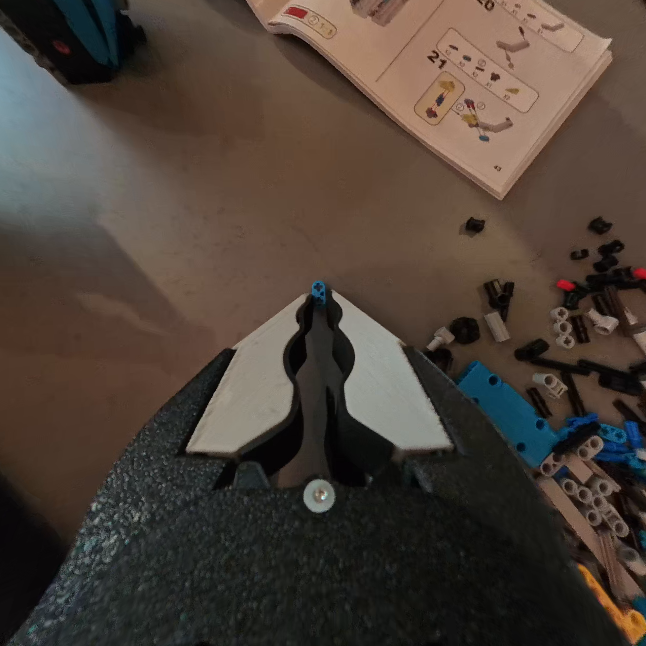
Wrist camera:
In camera coordinates, the point at (x=197, y=47) has a depth of seventeen centimetres.
The camera is separated from the point at (x=580, y=620) by four centimetres.
The distance from the camera to the point at (x=567, y=182) comes out to seventeen centimetres.
The point at (x=28, y=406) sits fifteen centimetres from the camera.
Along the camera's viewing axis, the point at (x=19, y=532) is thirteen centimetres out.
